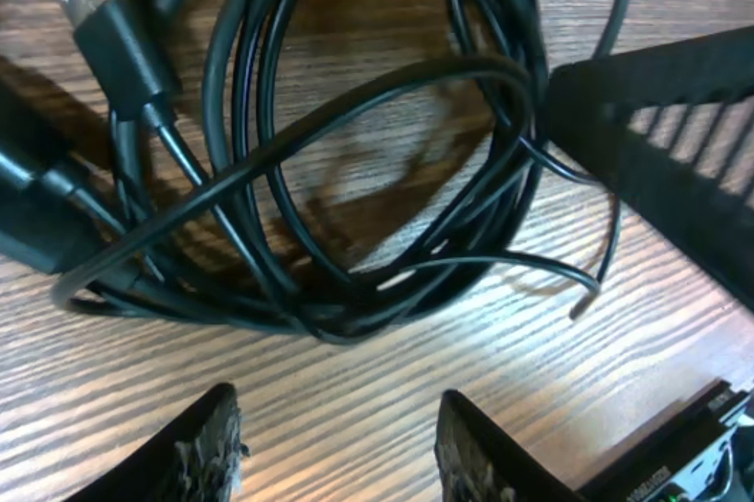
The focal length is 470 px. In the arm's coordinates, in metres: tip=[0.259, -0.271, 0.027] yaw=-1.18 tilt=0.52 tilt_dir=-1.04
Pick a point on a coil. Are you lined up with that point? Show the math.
Coil: at (358, 202)
Where the gripper would land: (277, 330)
Offset right in the image: about 0.028 m
Offset up in the image: about 0.029 m
Image right, in the arm's axes = (cos(yaw), sin(yaw)) = (cos(-1.18), sin(-1.18)) = (0.381, -0.925)
Image up, in the arm's axes = (-sin(yaw), cos(yaw)) = (0.925, 0.381)
Move = offset right * image right + offset up * image up = 0.028 * (0.381, -0.925) + 0.029 * (0.925, 0.381) = (0.037, -0.015) m
Target = tip + move = (0.259, -0.271) + (0.037, -0.015) = (0.296, -0.286) m
Length of the move = sqrt(0.037^2 + (-0.015)^2) = 0.040 m
Lined up (within 0.02 m)? 0.040 >= 0.02, so no
